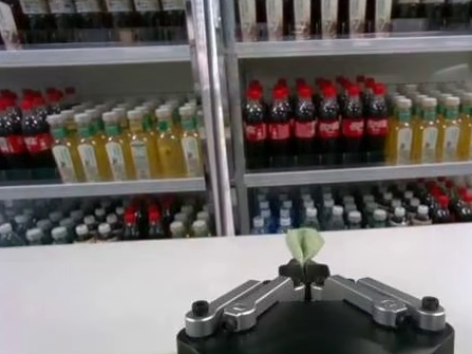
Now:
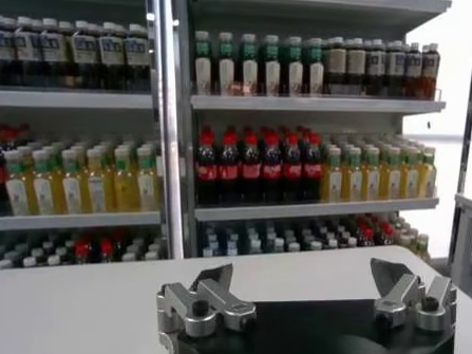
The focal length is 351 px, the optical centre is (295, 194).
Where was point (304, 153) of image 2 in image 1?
[367, 107]
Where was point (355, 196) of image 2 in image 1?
[428, 156]
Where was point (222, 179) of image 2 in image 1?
[272, 139]
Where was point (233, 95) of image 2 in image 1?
[283, 39]
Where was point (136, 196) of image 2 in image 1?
[181, 160]
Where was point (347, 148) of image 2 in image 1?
[420, 99]
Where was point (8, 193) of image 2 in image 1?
[56, 160]
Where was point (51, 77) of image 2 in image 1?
[85, 31]
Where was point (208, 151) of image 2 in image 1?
[256, 108]
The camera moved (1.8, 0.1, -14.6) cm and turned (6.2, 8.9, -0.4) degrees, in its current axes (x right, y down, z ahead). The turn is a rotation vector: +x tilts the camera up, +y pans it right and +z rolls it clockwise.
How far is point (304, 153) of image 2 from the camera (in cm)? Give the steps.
In image 1: (367, 107)
Lens distortion: small
Corrected for the turn = (367, 107) rotated by (-6.2, -8.9, 0.4) degrees = (311, 148)
Disparity in x = 311 − 304 = 7 px, too small to triangulate
Depth by eye ≈ 119.1 cm
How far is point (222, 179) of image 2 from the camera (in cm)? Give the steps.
In image 1: (272, 139)
Lens distortion: small
Corrected for the turn = (272, 139) rotated by (-6.2, -8.9, 0.4) degrees = (217, 176)
Disparity in x = 217 − 222 = -5 px, too small to triangulate
Depth by eye ≈ 114.5 cm
